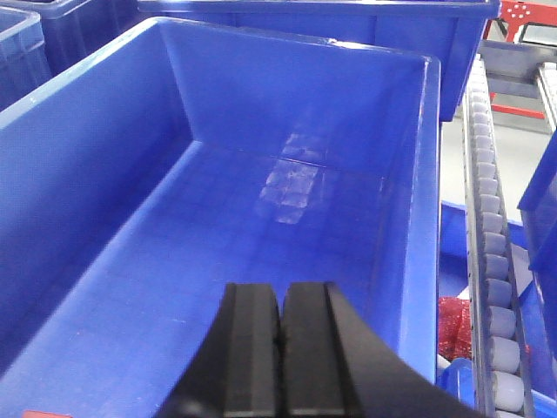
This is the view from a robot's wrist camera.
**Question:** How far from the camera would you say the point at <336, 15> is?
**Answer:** Maybe 590 millimeters.

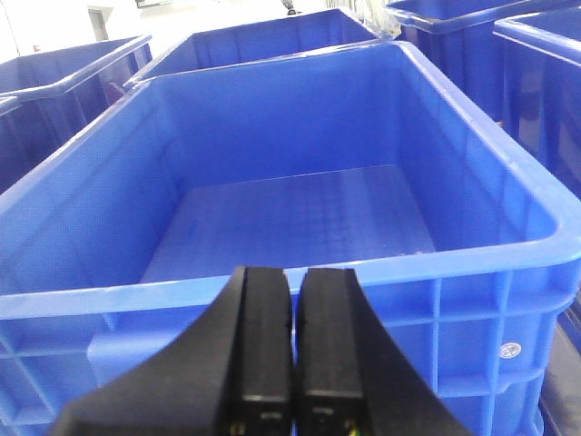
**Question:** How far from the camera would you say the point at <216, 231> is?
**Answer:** Maybe 512 millimeters.

